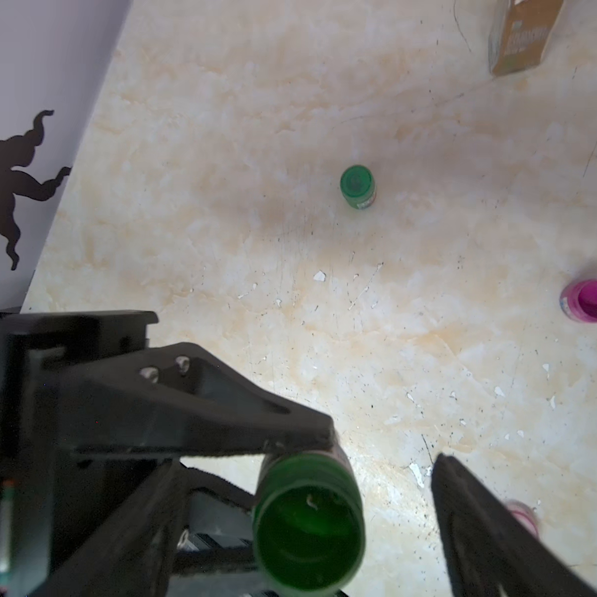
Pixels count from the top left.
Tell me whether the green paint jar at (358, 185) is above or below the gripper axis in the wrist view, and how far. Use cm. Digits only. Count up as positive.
2.4
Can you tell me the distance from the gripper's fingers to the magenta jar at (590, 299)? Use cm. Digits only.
28.9
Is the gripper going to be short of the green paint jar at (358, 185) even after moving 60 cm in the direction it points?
No
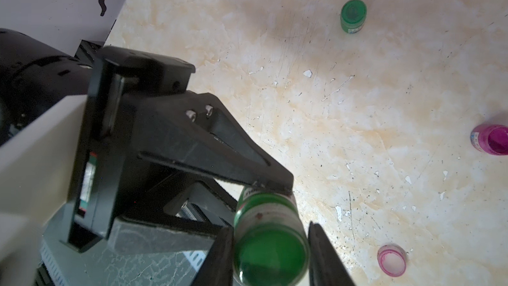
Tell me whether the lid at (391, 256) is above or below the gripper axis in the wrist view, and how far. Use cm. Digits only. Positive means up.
-20.2
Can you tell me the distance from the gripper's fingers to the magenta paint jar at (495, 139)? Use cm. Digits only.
30.2
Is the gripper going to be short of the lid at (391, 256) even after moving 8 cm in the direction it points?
Yes
